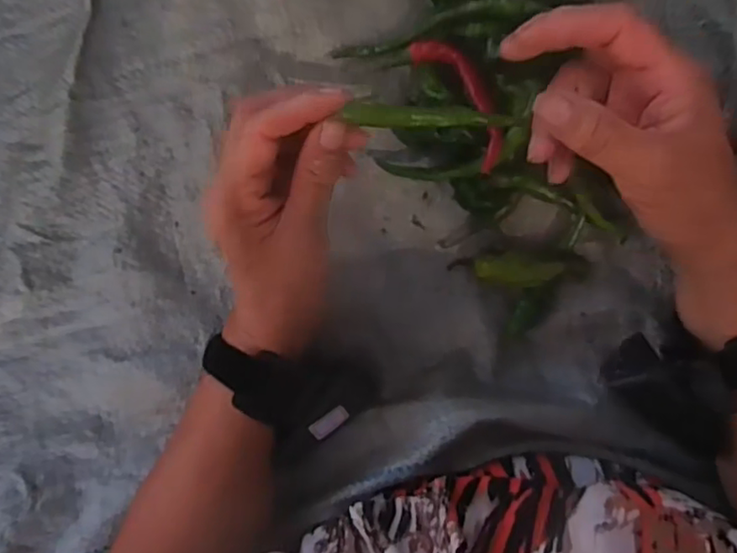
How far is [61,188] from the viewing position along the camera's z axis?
413 mm

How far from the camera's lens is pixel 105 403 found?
1.406ft

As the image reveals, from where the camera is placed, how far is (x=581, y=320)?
0.384 metres

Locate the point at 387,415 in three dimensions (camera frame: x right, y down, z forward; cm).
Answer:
(1.2, 8.6, 38.8)

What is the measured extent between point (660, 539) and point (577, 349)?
5.18 inches

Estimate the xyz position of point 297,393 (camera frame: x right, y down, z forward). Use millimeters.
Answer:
(-42, 70, 374)

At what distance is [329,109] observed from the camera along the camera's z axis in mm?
291

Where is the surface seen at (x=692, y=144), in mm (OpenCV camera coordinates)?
(143, -58, 280)

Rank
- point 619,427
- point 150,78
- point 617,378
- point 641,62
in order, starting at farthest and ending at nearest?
point 150,78
point 619,427
point 617,378
point 641,62

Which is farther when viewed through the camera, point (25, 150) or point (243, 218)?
point (25, 150)

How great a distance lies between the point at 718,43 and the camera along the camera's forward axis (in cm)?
32.6

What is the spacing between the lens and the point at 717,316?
1.044 feet

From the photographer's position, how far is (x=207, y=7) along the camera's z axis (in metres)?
0.392

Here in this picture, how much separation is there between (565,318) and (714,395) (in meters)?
0.093

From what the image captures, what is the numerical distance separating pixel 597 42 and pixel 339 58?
167 millimetres

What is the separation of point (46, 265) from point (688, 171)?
387 mm

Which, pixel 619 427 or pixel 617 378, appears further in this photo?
pixel 619 427

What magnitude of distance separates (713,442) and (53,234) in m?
0.422

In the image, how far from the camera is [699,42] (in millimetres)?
335

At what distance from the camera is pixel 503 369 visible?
392mm

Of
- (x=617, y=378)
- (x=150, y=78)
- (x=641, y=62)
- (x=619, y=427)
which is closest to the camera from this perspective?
(x=641, y=62)

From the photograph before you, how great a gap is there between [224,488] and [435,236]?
0.647ft

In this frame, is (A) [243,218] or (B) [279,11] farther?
(B) [279,11]
